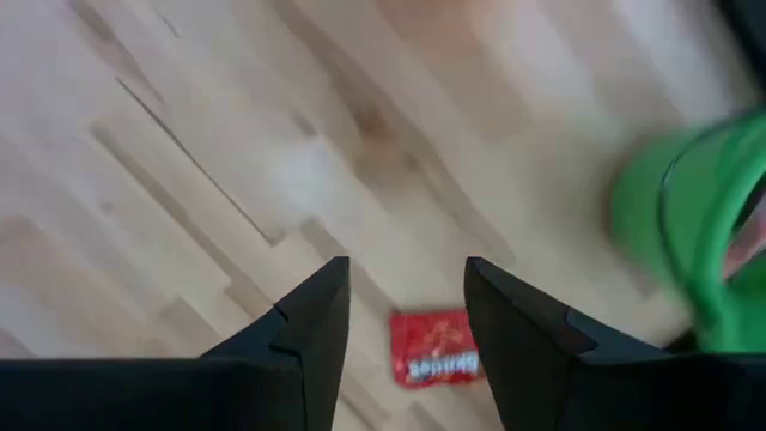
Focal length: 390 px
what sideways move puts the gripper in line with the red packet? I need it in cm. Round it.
3 cm to the right.
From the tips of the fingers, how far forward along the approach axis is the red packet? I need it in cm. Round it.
16 cm.
